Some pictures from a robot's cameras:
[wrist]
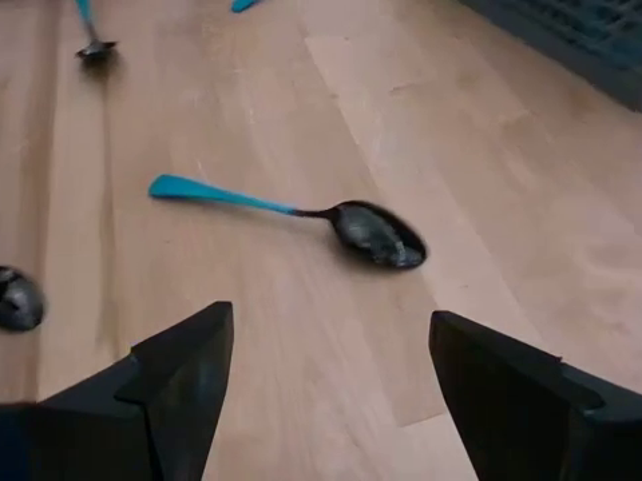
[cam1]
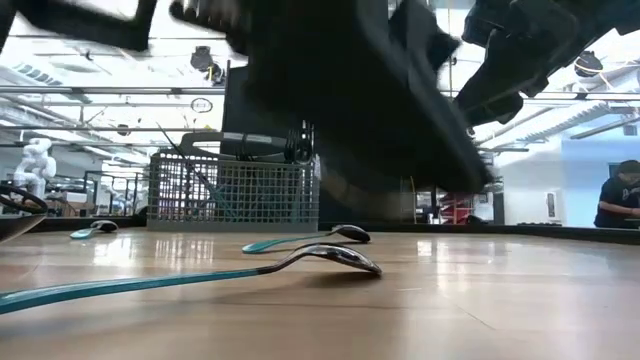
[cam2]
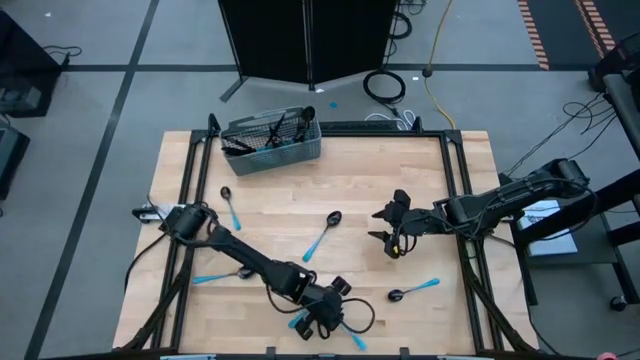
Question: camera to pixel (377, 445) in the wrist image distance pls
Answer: About 8.5 inches

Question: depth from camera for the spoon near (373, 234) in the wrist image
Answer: About 10.6 inches

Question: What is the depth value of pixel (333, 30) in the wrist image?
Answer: About 16.4 inches

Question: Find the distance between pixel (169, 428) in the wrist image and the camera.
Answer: About 2.5 inches

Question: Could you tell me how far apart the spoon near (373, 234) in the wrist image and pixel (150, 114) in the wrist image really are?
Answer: About 8.7 inches

